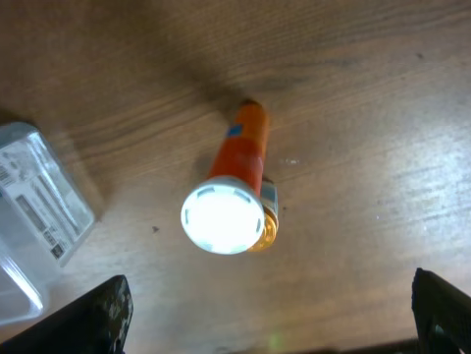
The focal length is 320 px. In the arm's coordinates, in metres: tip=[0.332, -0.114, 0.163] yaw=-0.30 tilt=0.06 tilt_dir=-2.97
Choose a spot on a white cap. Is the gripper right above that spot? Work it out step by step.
White cap: at (221, 209)
Where the gripper would land: (264, 223)
Gap right in the image ≈ -0.018 m
Gap up in the image ≈ 0.006 m
Image right, in the arm's axes = (cos(yaw), sin(yaw)) = (cos(-0.30), sin(-0.30)) = (0.955, -0.296)
Image up, in the arm's axes = (-sin(yaw), cos(yaw)) = (0.296, 0.955)
Move = gap right * image right + gap up * image up = -0.018 * (0.955, -0.296) + 0.006 * (0.296, 0.955) = (-0.015, 0.011) m
Target = tip + move = (0.332, -0.114) + (-0.015, 0.011) = (0.317, -0.103) m
Length of the move = sqrt((-0.015)^2 + 0.011^2) = 0.019 m
Lined up (within 0.02 m)? 0.019 < 0.02, so yes
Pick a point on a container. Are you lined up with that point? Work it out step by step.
Container: at (21, 215)
Where the gripper would land: (264, 223)
Gap right in the image ≈ -0.172 m
Gap up in the image ≈ -0.048 m, after correcting for the viewing angle (in raw pixels, the point is above the landing spot)
Image right, in the arm's axes = (cos(yaw), sin(yaw)) = (cos(-0.30), sin(-0.30)) = (0.955, -0.296)
Image up, in the arm's axes = (-sin(yaw), cos(yaw)) = (0.296, 0.955)
Move = gap right * image right + gap up * image up = -0.172 * (0.955, -0.296) + (-0.048) * (0.296, 0.955) = (-0.178, 0.005) m
Target = tip + move = (0.332, -0.114) + (-0.178, 0.005) = (0.154, -0.109) m
Length of the move = sqrt((-0.178)^2 + 0.005^2) = 0.178 m
Lined up (within 0.02 m)? 0.178 >= 0.02, so no
